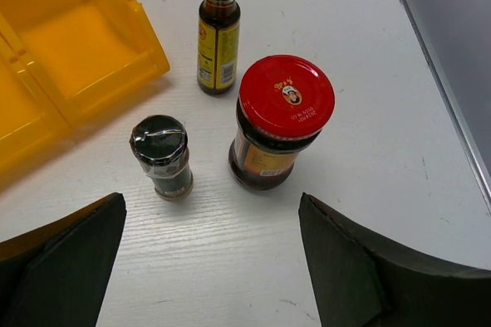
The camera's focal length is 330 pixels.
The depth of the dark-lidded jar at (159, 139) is 23.6 cm.
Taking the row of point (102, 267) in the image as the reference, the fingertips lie above it.
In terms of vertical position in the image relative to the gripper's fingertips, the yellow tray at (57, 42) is further up.
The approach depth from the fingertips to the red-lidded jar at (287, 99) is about 9.2 cm.
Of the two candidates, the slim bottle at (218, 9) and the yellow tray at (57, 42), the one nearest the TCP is the slim bottle.
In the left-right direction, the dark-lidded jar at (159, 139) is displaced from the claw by 4.2 cm to the left.
